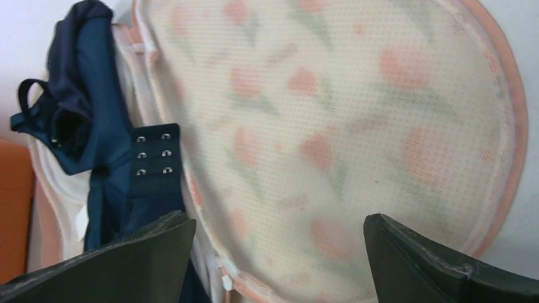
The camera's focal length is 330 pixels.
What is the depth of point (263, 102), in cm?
21.6
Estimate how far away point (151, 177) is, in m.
0.232
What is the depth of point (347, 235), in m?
0.184
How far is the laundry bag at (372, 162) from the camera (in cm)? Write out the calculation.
Real size ≈ 20.3 cm
Opposite edges: (183, 162), (522, 162)
Apparent size = 522 - 183 = 339 px
Distance from the camera = focal length × real size / apparent size = 330 × 20.3 / 339 = 19.8 cm
